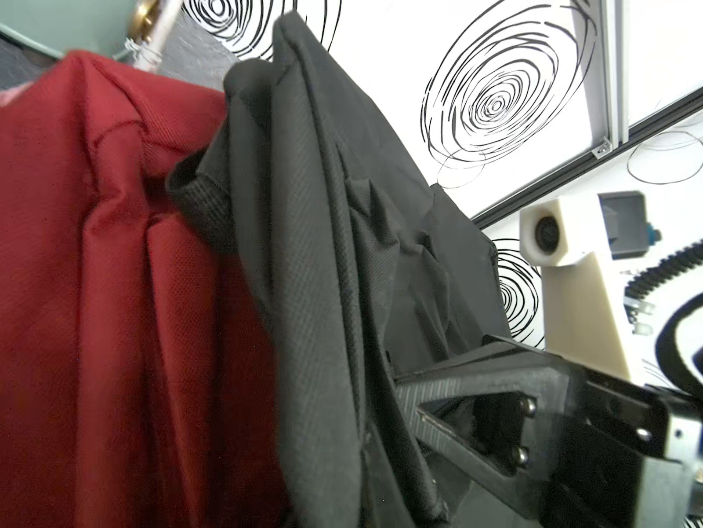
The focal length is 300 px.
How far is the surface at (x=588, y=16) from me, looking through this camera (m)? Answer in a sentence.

The distance between the lens and the surface at (x=588, y=16) is 0.475 m.

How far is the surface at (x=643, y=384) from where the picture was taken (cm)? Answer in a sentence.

Measured from the camera, the surface at (x=643, y=384) is 13.2 cm away.

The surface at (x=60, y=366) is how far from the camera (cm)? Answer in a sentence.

From the lens, the surface at (x=60, y=366) is about 7.9 cm away.

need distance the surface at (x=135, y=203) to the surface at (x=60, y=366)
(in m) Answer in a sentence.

In the real scene, the surface at (x=135, y=203) and the surface at (x=60, y=366) are separated by 0.048 m, point to point.

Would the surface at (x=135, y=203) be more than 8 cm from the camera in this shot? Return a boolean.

true

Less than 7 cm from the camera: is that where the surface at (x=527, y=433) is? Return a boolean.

false

